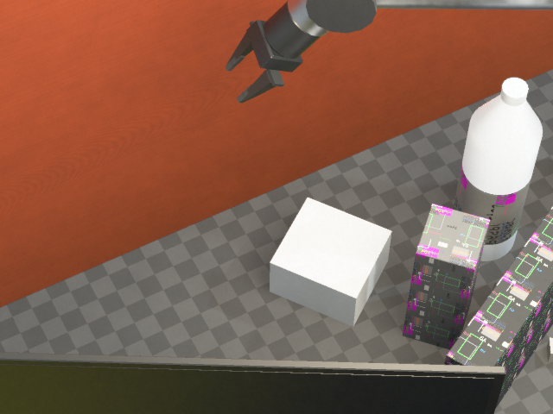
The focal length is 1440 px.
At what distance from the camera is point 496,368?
128.8 centimetres

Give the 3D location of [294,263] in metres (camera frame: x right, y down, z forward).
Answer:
(0.022, 0.071, 1.816)

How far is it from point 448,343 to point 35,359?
0.68 metres

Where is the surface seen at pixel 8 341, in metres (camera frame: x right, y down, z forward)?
(-0.342, 0.172, 1.834)

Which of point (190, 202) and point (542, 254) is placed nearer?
point (542, 254)

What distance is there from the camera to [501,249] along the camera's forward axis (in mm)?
1891

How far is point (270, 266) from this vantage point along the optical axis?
5.987ft

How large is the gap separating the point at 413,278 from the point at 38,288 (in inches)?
36.16

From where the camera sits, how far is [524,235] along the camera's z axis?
6.328 feet

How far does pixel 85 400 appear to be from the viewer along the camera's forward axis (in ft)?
4.44

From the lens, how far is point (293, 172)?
2558 mm

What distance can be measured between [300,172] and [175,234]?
2.210ft

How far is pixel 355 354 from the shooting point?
1826mm

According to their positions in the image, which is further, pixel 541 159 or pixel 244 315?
pixel 541 159

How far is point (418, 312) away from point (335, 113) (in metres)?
0.76

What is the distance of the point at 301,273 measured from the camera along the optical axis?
1807mm

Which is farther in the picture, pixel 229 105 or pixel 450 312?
pixel 229 105
